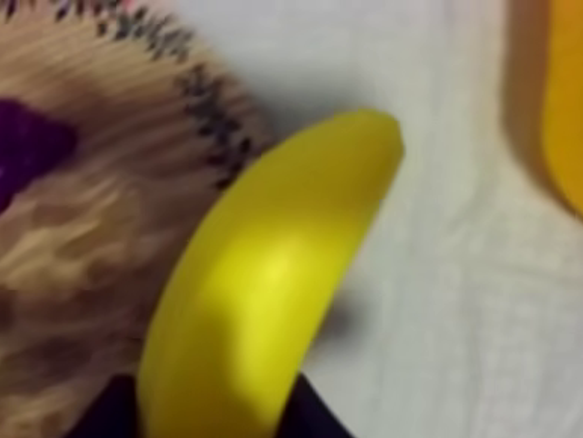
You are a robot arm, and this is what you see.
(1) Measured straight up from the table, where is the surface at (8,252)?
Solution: 0.0 inches.
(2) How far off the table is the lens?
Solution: 10.7 inches.
